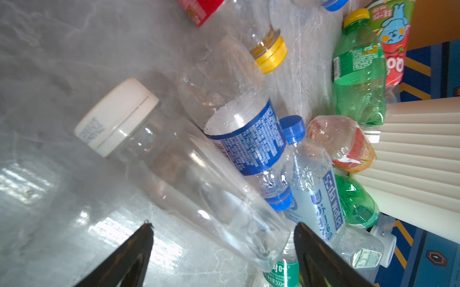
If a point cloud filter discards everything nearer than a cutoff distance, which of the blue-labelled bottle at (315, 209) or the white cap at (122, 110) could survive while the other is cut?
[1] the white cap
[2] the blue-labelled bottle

[2]

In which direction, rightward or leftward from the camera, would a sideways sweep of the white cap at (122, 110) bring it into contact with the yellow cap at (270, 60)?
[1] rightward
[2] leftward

[1]

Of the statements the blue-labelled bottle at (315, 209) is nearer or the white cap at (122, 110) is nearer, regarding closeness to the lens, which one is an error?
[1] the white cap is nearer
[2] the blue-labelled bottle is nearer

[2]

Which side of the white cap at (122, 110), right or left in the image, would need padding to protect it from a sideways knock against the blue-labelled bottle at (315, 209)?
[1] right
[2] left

[1]

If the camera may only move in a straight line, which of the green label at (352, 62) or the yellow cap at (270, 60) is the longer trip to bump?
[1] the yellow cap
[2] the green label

[2]

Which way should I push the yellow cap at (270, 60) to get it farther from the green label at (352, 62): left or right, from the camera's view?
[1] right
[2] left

[2]

